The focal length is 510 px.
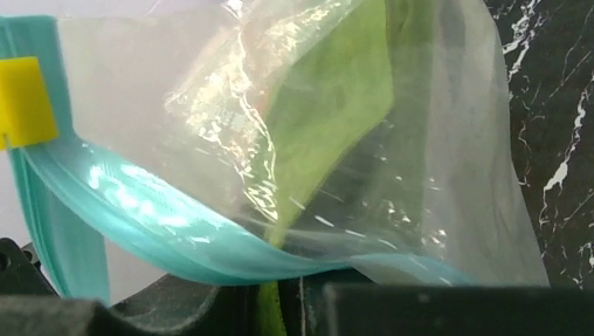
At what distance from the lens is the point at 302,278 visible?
0.09 metres

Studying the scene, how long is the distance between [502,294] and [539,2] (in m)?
0.61

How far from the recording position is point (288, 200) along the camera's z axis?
0.403ft

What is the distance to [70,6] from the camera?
643 millimetres

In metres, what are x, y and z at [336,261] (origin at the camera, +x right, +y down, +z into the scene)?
(0.007, 0.018, 0.098)

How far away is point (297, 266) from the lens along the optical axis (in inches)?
3.70

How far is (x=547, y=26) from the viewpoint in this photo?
52.2 cm

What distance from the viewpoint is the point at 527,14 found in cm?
55.8

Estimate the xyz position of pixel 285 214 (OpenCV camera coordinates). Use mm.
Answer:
(-3, 11, 121)

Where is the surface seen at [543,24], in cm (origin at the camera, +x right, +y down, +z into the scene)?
(26.2, -15.3, 53.2)

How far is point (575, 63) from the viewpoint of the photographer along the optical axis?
1.528 feet

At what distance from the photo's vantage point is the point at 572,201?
39.9cm

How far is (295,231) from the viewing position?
4.66 inches
